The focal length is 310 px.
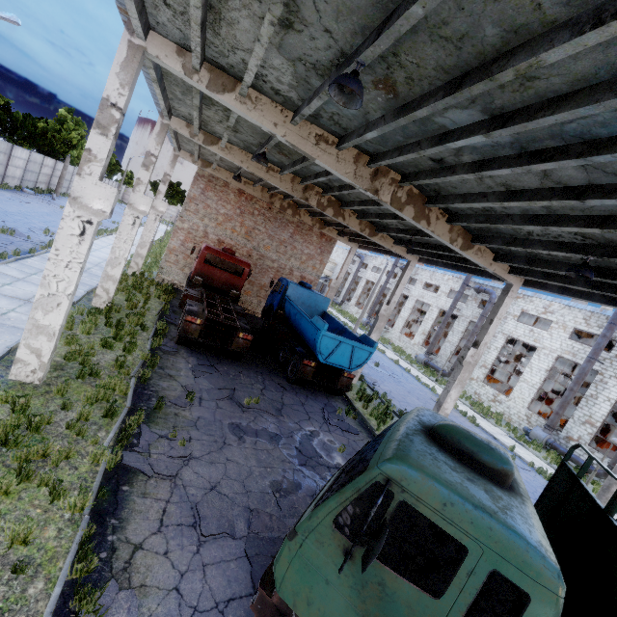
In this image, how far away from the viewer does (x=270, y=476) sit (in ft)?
25.1

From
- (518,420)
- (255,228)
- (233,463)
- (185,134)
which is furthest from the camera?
(518,420)

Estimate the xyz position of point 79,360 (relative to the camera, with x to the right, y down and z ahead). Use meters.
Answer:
(-6.47, 1.46, 8.71)

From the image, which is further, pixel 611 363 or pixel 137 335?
pixel 611 363

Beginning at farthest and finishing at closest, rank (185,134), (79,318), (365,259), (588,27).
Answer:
(365,259) → (185,134) → (79,318) → (588,27)

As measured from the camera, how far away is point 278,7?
386 cm

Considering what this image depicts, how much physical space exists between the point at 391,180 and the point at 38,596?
10328 mm

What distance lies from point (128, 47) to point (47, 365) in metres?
7.03

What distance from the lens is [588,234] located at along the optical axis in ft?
22.4

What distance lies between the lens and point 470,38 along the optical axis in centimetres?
362

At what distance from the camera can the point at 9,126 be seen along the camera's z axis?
34.4 meters

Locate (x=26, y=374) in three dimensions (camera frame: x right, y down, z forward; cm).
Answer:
(-644, 151, 705)

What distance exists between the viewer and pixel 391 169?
8609 millimetres

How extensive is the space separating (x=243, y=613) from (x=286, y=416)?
6.21 meters

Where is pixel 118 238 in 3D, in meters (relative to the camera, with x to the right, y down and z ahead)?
(-7.42, -2.72, 12.02)

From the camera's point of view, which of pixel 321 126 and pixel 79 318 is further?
pixel 79 318

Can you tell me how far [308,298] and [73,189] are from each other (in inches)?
506

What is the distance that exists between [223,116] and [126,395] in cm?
865

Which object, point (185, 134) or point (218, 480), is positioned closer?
point (218, 480)

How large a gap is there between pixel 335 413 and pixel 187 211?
15.2 metres

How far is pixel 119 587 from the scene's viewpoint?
14.1 feet

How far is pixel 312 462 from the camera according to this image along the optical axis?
8984 mm

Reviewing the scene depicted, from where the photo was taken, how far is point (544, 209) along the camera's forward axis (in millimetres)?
6789
